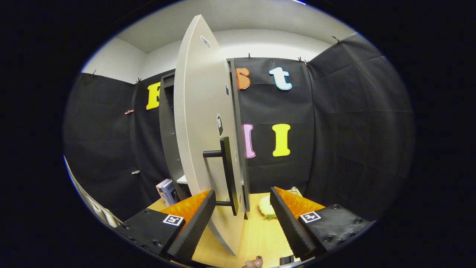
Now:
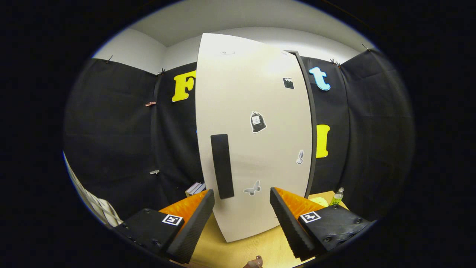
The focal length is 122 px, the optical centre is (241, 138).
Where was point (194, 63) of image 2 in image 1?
[165, 72]
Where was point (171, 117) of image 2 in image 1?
[146, 123]
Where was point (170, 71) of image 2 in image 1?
[145, 81]
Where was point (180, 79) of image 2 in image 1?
[152, 88]
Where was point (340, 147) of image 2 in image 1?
[304, 145]
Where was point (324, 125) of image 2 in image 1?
[283, 124]
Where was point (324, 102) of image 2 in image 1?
[285, 101]
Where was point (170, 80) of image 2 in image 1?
[144, 89]
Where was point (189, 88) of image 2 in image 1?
[159, 97]
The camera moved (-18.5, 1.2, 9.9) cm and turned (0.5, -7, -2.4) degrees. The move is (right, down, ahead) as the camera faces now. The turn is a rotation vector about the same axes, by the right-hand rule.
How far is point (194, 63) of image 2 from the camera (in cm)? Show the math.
In image 1: (165, 72)
Lens distortion: too large to triangulate
Depth by eye ≈ 81.0 cm
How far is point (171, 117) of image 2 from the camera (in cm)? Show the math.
In image 1: (146, 123)
Lens distortion: too large to triangulate
Depth by eye ≈ 85.7 cm
